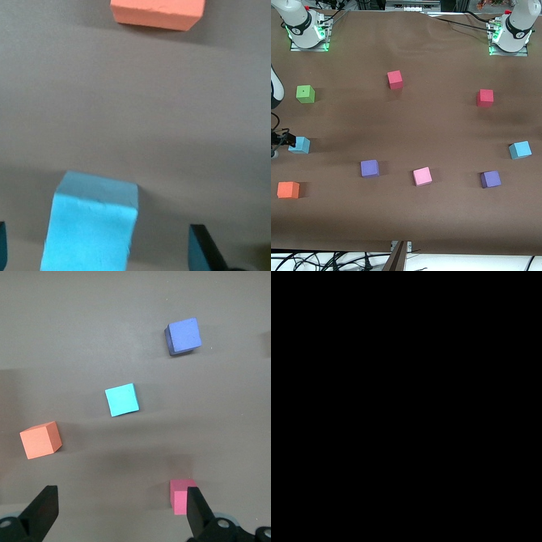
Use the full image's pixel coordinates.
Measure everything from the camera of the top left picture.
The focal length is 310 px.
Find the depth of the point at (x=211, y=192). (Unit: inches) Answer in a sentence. The point at (x=211, y=192) sits 10.9 in from the camera.
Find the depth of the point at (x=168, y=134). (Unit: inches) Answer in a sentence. The point at (x=168, y=134) sits 10.6 in from the camera.
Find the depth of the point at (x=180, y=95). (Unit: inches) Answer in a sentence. The point at (x=180, y=95) sits 10.4 in from the camera.
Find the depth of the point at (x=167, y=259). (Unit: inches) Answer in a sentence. The point at (x=167, y=259) sits 11.3 in from the camera.
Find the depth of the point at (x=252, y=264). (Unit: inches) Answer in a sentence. The point at (x=252, y=264) sits 11.3 in from the camera.
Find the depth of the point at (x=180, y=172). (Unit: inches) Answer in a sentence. The point at (x=180, y=172) sits 10.8 in from the camera.
